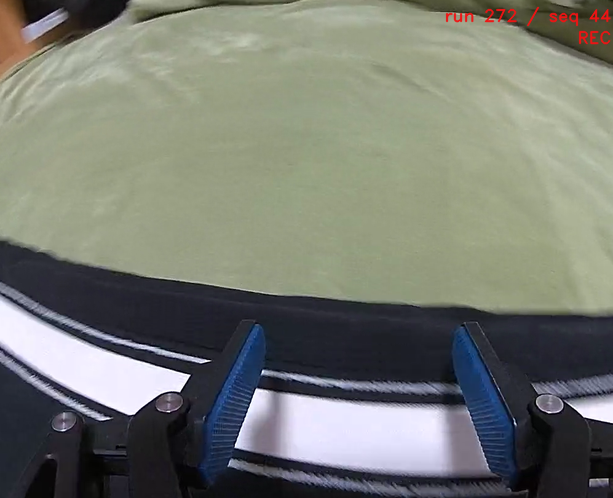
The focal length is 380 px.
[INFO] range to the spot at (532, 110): 279 millimeters
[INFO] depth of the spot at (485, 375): 87 millimeters
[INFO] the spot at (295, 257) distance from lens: 212 millimeters
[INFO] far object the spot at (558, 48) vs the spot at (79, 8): the spot at (79, 8)
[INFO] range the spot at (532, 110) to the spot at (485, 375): 291 millimeters
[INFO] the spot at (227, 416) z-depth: 84 millimeters
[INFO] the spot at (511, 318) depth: 154 millimeters
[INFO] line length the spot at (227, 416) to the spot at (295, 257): 134 millimeters
